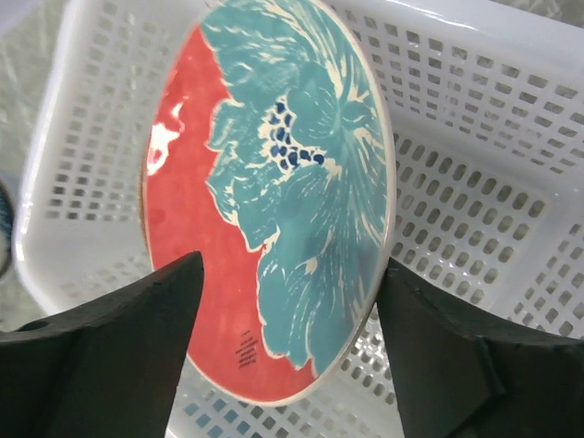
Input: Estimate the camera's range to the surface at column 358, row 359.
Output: 10.3 inches
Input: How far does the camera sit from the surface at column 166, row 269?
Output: 4.8 inches
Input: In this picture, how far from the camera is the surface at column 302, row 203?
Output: 6.1 inches
